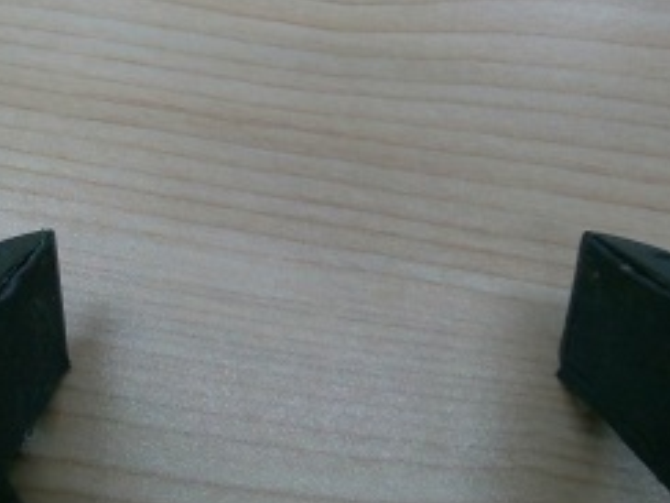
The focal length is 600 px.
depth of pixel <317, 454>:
9 centimeters
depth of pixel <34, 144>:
11 centimeters
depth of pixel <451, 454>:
10 centimeters
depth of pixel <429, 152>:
12 centimeters
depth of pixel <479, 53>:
13 centimeters
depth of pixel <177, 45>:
13 centimeters
